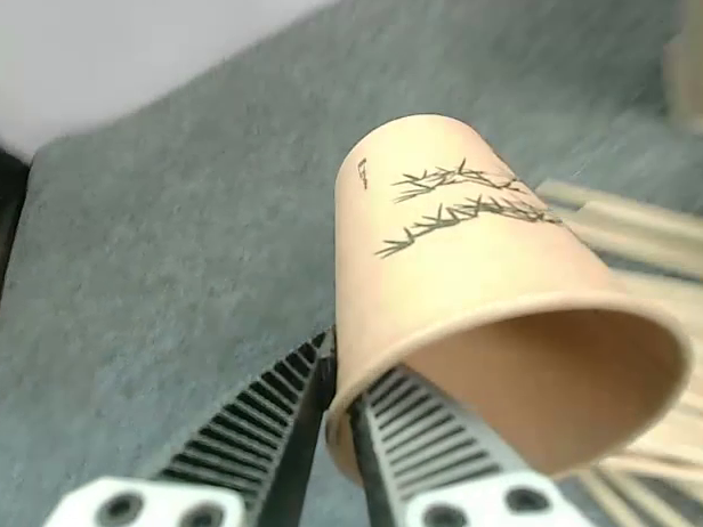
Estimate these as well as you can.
In this image, the depth of the point at (640, 252) is roughly 0.272 metres.
In this image, the depth of the point at (531, 148) is roughly 0.321 metres.
In this image, the depth of the point at (612, 195) is roughly 0.289 metres.
In this image, the depth of the point at (549, 202) is roughly 0.303 metres.
In this image, the depth of the point at (485, 310) is roughly 0.089 metres.
